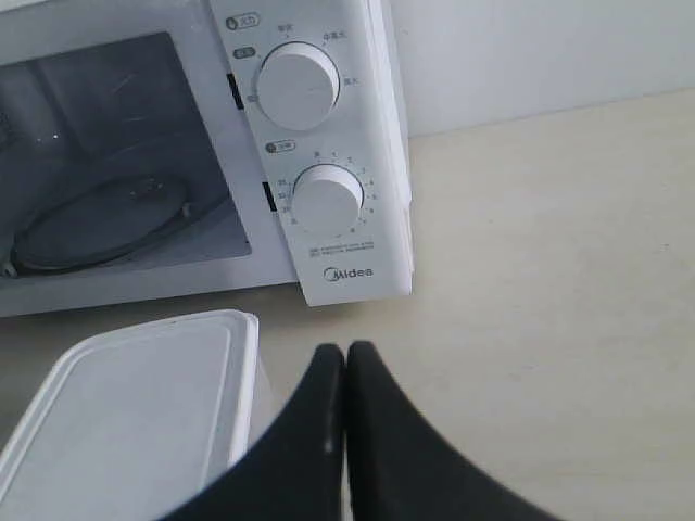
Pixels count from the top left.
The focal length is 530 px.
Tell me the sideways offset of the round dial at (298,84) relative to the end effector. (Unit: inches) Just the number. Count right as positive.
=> -0.9
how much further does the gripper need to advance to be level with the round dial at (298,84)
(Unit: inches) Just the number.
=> 8.1
